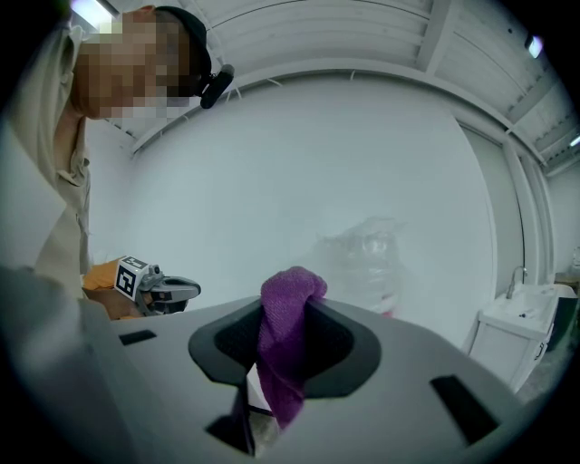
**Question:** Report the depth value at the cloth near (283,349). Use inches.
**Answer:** 3.3 in

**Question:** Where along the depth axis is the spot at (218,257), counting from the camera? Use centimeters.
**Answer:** 74.2 cm

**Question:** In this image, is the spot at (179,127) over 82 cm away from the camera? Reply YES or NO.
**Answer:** YES

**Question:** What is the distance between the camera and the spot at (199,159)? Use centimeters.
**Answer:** 91.9 cm

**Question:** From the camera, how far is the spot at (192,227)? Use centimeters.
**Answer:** 81.6 cm

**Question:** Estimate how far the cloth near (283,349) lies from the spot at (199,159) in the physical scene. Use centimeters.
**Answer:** 129.2 cm

